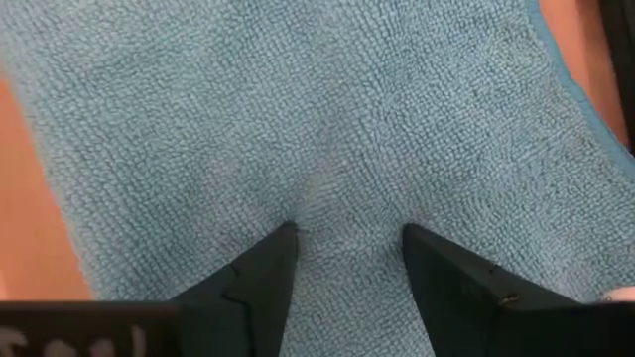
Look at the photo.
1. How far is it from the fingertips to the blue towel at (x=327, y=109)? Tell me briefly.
My estimate: 0.043 m.
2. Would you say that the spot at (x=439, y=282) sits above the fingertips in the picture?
No.
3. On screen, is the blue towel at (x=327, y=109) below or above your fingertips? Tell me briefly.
The blue towel at (x=327, y=109) appears above the fingertips in the image.
